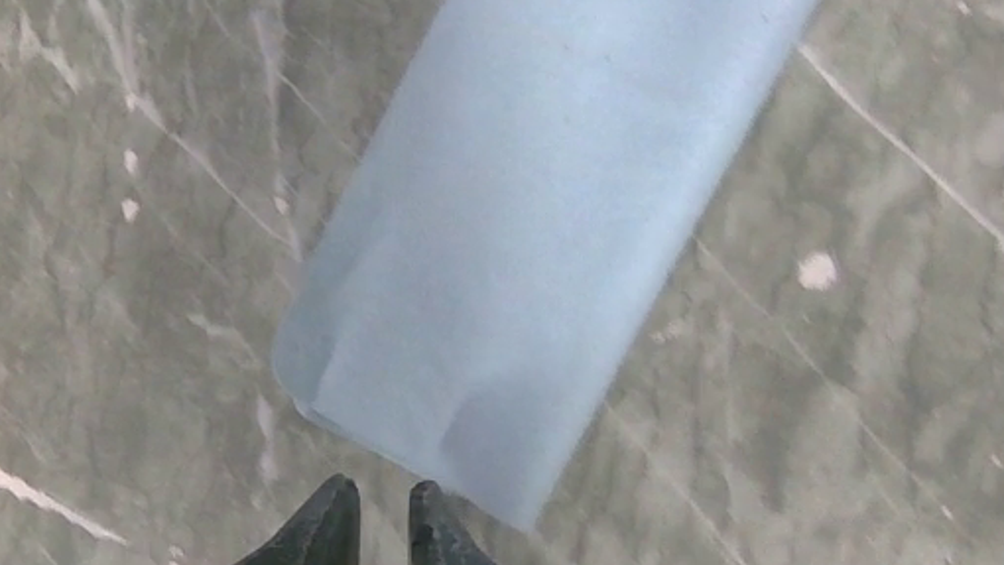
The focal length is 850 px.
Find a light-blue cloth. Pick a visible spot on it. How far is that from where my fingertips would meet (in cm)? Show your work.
Where the fingertips would meet: at (382, 491), depth ≈ 14.9 cm
Light-blue cloth: at (613, 32), depth ≈ 17.0 cm
Forward = object depth - fingertip depth = 17.0 - 14.9 = 2.1 cm
Right of the fingertips ≈ 4.5 cm
Down from the fingertips ≈ -8.9 cm
Straight-line distance = √(forward² + right² + down²) = √(2.1² + 4.5² + (-8.9)²) = 10.2 cm
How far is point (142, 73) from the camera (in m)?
0.189
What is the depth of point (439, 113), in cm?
17.6
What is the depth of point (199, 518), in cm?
18.9
